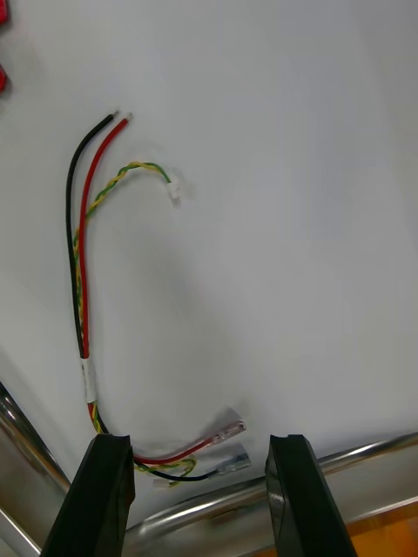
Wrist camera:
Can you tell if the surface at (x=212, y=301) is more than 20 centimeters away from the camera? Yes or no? No.
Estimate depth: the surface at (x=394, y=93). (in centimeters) 12.1 centimeters.
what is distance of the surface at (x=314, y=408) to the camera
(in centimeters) 16.4 centimeters.
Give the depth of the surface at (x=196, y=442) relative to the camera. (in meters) Somewhere near 0.169 meters.
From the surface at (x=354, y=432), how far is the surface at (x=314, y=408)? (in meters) They're about 0.026 meters apart.
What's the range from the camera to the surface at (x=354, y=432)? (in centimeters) It's about 16.9 centimeters away.
